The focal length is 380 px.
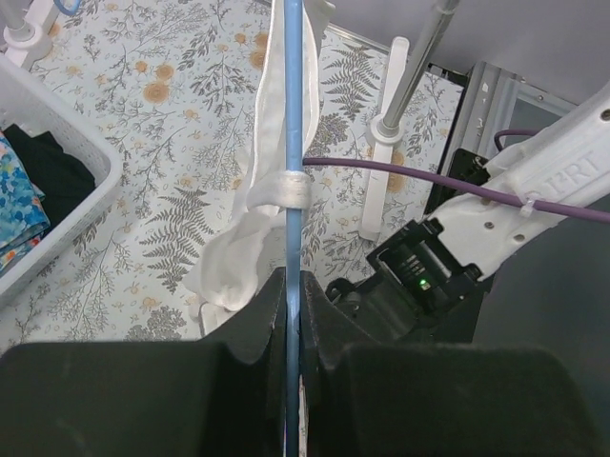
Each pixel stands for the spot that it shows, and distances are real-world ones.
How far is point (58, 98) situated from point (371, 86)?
472mm

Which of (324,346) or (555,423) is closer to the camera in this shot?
(555,423)

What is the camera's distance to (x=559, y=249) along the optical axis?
0.599 m

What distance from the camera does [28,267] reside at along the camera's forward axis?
0.411 m

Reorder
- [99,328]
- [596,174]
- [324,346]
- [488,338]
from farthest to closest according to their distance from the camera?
[488,338] → [99,328] → [596,174] → [324,346]

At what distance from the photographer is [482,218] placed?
11.03 inches

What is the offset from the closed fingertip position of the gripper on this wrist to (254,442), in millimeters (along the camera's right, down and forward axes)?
(-5, 14, -94)

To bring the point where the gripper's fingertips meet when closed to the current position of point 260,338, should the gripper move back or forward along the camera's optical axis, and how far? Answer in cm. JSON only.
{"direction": "back", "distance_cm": 7.2}

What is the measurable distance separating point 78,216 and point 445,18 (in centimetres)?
45.5

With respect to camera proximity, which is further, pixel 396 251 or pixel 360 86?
pixel 360 86

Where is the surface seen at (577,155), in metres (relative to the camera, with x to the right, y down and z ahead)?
(0.177, -0.048, 0.234)

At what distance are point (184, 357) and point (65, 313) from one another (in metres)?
0.563

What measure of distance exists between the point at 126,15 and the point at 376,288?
2.131 ft

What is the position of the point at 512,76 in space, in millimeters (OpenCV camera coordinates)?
(393, -285, 677)

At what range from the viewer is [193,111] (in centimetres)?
59.6

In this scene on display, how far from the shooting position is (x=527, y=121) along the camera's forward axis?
658mm

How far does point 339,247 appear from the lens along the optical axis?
56.1 centimetres

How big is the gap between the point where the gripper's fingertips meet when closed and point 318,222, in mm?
421

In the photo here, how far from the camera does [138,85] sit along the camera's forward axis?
59.9 centimetres

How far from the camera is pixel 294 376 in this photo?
112 mm

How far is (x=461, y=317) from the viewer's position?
0.550 meters

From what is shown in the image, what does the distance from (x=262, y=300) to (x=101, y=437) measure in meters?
0.076

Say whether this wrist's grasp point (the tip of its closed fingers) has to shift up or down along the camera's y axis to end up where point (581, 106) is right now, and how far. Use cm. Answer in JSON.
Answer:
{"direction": "up", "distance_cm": 10.2}

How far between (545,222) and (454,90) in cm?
47.8

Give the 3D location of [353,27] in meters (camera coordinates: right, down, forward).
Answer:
(0.104, -0.384, 0.695)

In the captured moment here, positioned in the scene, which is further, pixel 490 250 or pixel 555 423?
pixel 490 250

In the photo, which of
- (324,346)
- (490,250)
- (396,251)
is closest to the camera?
(324,346)
